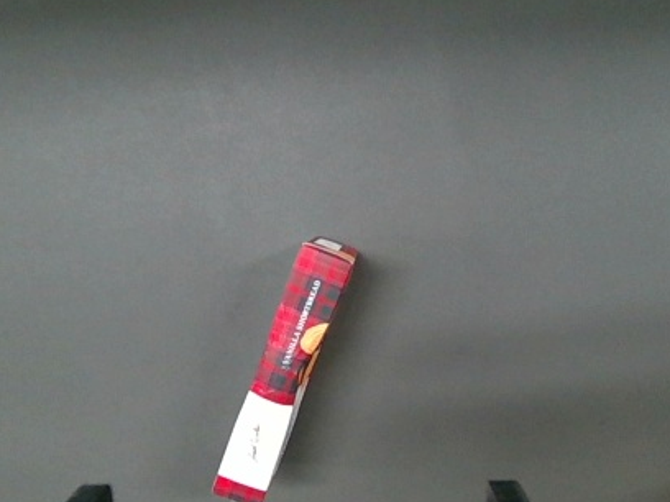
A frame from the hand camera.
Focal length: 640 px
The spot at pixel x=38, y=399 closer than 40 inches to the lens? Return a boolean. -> true
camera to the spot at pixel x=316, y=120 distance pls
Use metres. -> 0.558 metres
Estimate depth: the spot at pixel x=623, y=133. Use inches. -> 21.5 inches
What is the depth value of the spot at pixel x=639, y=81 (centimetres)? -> 54.3 centimetres
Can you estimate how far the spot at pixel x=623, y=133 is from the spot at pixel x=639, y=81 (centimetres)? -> 4.6 centimetres
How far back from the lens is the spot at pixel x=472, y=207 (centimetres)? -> 55.6 centimetres
